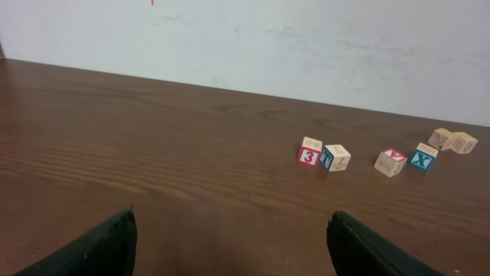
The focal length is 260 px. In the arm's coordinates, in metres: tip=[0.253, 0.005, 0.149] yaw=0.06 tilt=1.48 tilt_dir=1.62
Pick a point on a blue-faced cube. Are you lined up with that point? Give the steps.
Blue-faced cube: pixel (426, 153)
Going straight down, the gripper lands: below the image
Error right in the image ≈ 0.331 m
Error up in the image ≈ 0.274 m
Image right, in the arm's axes = (cos(yaw), sin(yaw)) = (cos(0.06), sin(0.06)) = (0.998, 0.060)
Image up, in the arm's axes = (-sin(yaw), cos(yaw)) = (-0.060, 0.998)
Move = error right × image right + error up × image up = 0.331 × (0.998, 0.060) + 0.274 × (-0.060, 0.998) = (0.314, 0.293) m
Target = tip + move = (0.253, 0.005) + (0.314, 0.293) = (0.567, 0.298) m
Length of the move = √(0.314² + 0.293²) = 0.429 m
Lined up (within 0.02 m)? 0.429 ≥ 0.02, so no
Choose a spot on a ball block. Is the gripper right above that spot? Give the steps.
Ball block: pixel (310, 149)
Going straight down, the gripper lands: below the image
Error right in the image ≈ 0.136 m
Error up in the image ≈ 0.255 m
Image right, in the arm's axes = (cos(yaw), sin(yaw)) = (cos(0.06), sin(0.06)) = (0.998, 0.060)
Image up, in the arm's axes = (-sin(yaw), cos(yaw)) = (-0.060, 0.998)
Move = error right × image right + error up × image up = 0.136 × (0.998, 0.060) + 0.255 × (-0.060, 0.998) = (0.120, 0.263) m
Target = tip + move = (0.253, 0.005) + (0.120, 0.263) = (0.373, 0.268) m
Length of the move = √(0.120² + 0.263²) = 0.289 m
Lined up (within 0.02 m)? 0.289 ≥ 0.02, so no
